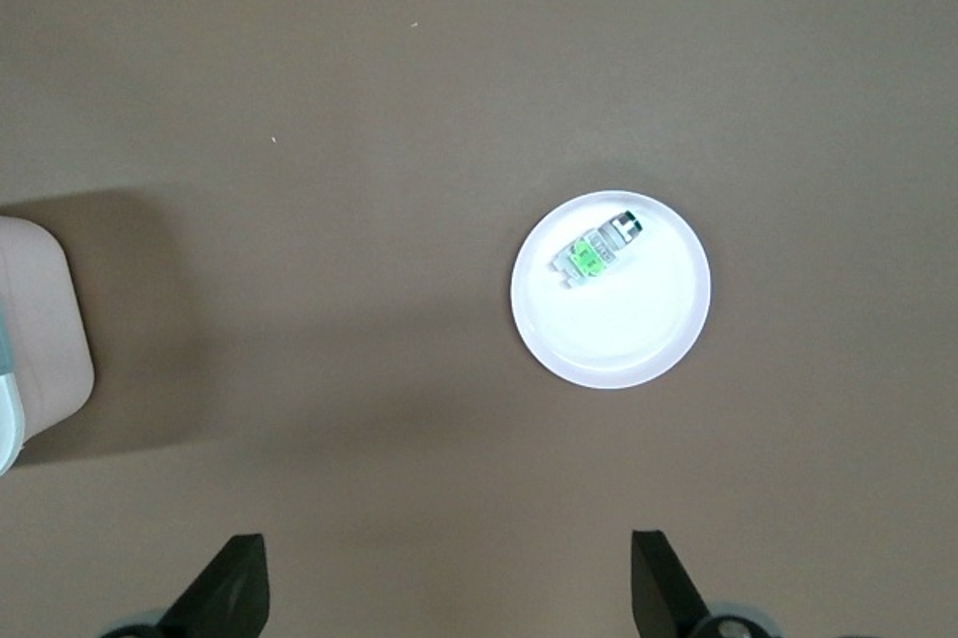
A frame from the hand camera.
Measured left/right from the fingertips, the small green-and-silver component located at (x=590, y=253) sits 10.5 centimeters to the right.
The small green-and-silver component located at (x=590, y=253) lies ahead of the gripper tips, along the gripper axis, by 40.1 centimeters.
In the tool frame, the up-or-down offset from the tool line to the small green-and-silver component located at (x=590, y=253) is 7.3 centimeters up.
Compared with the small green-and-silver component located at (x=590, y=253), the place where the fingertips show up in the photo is lower.
